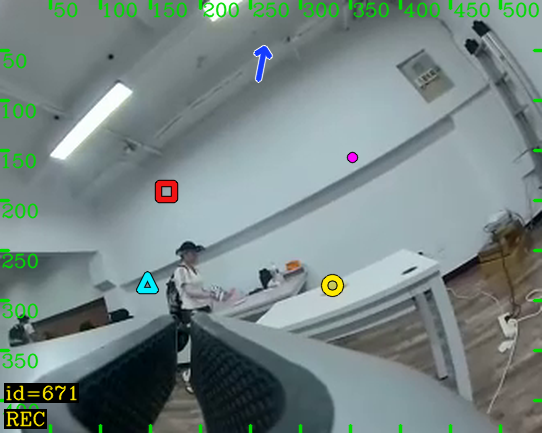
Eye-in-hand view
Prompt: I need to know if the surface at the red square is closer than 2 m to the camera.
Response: nope

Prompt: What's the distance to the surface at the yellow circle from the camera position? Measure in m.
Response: 1.28

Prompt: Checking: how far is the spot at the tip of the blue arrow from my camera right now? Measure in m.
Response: 2.48

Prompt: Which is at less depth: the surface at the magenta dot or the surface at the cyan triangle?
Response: surface at the magenta dot

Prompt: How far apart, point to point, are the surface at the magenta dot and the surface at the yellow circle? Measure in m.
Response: 1.81

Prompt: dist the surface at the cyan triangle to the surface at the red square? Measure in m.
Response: 1.43

